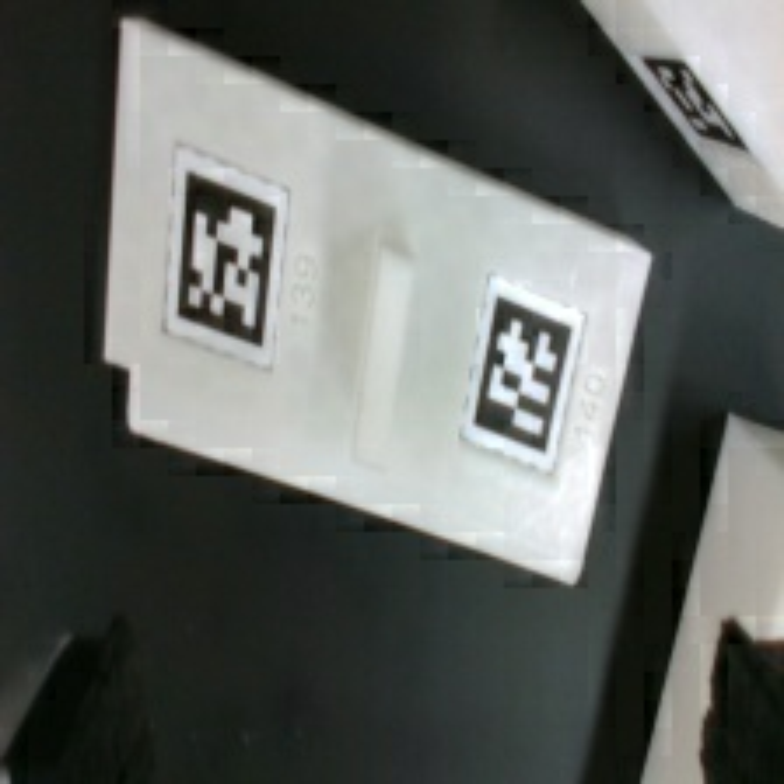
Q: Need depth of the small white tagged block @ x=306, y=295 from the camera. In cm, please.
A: 13.2 cm
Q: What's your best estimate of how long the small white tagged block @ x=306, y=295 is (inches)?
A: 4.9 in
